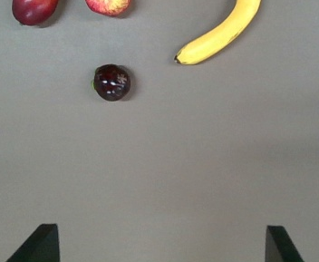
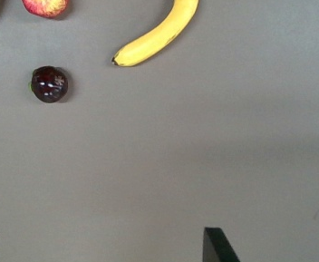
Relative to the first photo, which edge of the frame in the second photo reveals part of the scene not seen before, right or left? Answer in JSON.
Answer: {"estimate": "right"}
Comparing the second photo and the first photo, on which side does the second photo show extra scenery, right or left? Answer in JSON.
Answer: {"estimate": "right"}
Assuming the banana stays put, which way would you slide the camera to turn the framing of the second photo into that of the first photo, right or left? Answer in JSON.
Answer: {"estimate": "left"}
